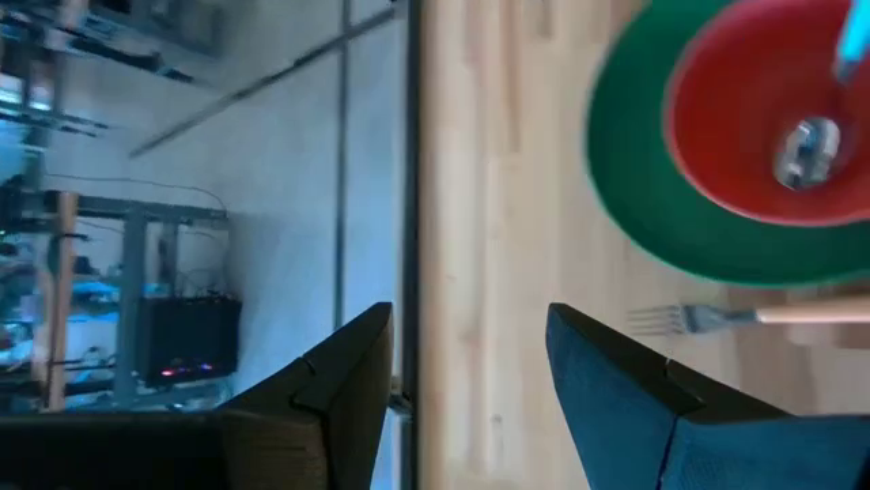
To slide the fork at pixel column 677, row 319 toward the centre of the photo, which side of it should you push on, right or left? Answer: right
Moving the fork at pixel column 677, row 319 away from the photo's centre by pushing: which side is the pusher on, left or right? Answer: left
